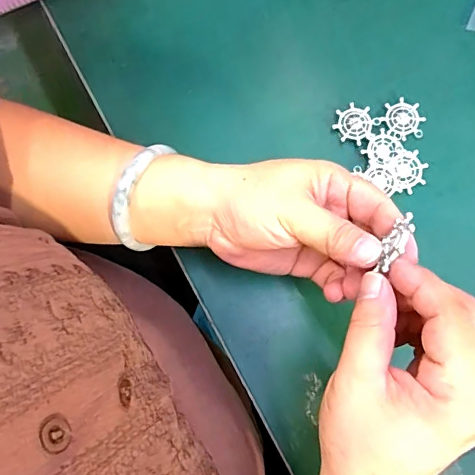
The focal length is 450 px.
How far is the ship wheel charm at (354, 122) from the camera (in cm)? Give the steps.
Edges: (335, 113), (376, 124)
Physical size: about 3.2 cm
Size in pixels = sqrt((376 - 335)^2 + (124 - 113)^2) = 42 px
Distance from the camera = focal length * physical size / size in pixels = 450 * 3.2 / 42 = 34.3 cm
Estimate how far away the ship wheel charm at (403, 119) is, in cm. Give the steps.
Edges: (380, 120), (426, 120)
Physical size: about 3.5 cm
Size in pixels = 426 - 380 = 46 px
Distance from the camera = focal length * physical size / size in pixels = 450 * 3.5 / 46 = 34.2 cm
